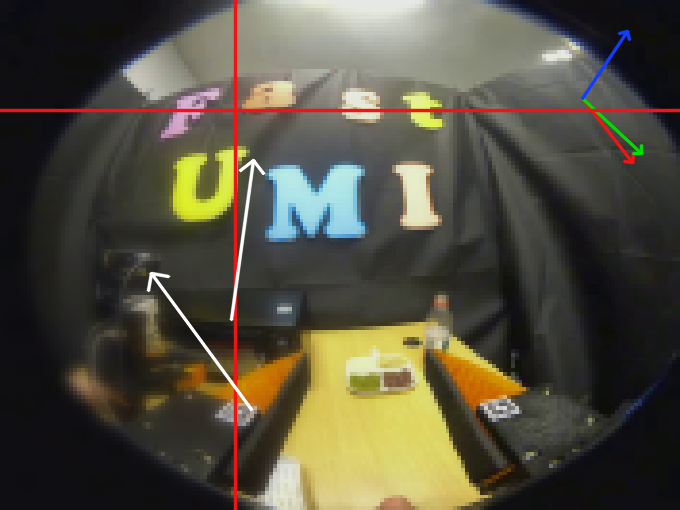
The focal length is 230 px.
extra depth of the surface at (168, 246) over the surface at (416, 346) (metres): 0.10
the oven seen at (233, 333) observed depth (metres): 0.37
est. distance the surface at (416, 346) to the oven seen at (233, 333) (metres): 0.47
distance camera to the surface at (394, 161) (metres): 0.71
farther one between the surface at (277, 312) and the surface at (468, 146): surface at (468, 146)
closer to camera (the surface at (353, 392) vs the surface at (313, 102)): surface at (353, 392)
